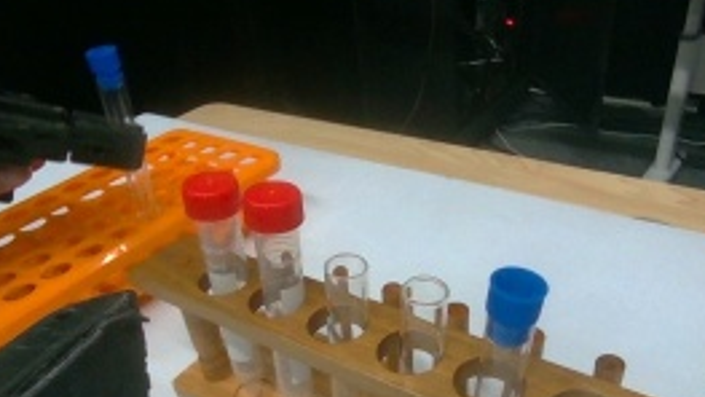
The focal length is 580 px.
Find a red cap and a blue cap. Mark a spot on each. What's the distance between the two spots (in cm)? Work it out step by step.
Red cap: at (272, 197), depth: about 19.8 cm
Blue cap: at (518, 288), depth: about 16.2 cm
Gap in the image plane: about 8.1 cm
Depth gap = 19.8 - 16.2 = 3.6 cm
Total distance = sqrt(gap in the image plane^2 + depth gap^2) = sqrt(8.1^2 + 3.6^2) = 8.9 cm
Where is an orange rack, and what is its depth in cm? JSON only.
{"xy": [49, 256], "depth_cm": 34.7}
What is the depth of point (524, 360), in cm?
17.3
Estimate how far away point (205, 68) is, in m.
1.626
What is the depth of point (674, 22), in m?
1.883
